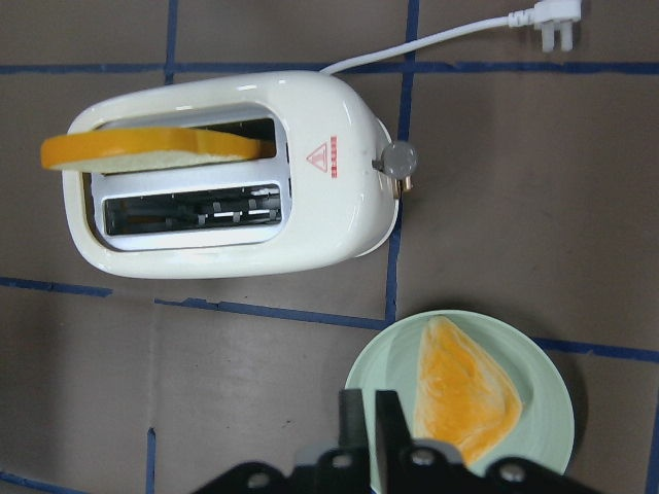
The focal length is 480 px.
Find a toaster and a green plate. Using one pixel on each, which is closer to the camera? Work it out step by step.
Toaster: at (335, 221), depth ≈ 29.5 cm
Green plate: at (548, 373), depth ≈ 40.8 cm
Comparison: 29.5 < 40.8
Closer to the camera: toaster
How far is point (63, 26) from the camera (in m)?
0.51
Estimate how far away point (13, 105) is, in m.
0.53
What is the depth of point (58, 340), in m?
0.54
